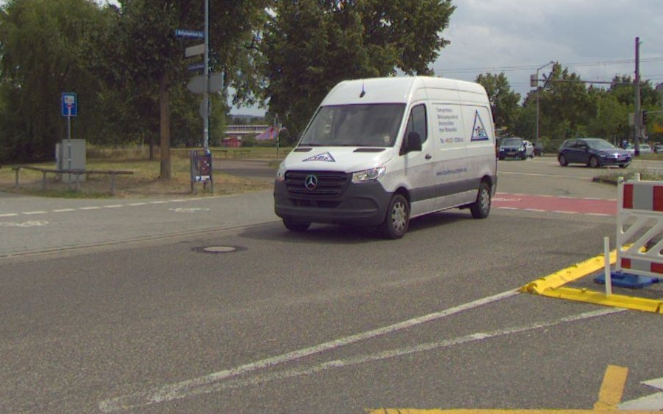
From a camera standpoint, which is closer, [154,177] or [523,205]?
[523,205]

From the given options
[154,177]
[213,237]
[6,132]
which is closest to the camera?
[213,237]

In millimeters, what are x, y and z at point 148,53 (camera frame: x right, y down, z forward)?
(-5682, -4593, 21912)

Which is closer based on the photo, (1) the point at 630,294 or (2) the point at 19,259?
(1) the point at 630,294

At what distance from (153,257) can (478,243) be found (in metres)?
4.46

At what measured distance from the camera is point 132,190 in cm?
1954

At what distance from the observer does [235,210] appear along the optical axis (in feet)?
47.6

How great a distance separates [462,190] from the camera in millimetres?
14150

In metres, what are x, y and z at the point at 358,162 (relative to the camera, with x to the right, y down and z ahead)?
(0.40, -0.66, 11.36)

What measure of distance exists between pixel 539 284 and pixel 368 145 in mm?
4775

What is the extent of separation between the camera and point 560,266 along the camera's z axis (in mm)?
8388

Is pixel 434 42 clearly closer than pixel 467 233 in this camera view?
No

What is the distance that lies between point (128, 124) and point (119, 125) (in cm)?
51

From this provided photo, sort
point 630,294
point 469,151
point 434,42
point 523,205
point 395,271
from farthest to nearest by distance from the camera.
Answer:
1. point 434,42
2. point 523,205
3. point 469,151
4. point 395,271
5. point 630,294

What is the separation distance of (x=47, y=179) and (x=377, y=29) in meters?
15.4

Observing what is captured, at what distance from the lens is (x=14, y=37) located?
3886 centimetres

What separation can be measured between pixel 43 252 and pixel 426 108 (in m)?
7.06

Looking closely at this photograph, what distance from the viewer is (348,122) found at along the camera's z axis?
45.5 ft

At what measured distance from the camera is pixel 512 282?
771 cm

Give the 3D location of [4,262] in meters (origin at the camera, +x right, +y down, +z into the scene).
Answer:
(-3.99, 0.67, 8.52)

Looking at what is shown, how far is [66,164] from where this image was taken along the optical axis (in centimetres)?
1989

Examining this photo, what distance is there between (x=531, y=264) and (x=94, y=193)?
12.9 metres

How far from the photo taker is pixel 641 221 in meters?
13.3
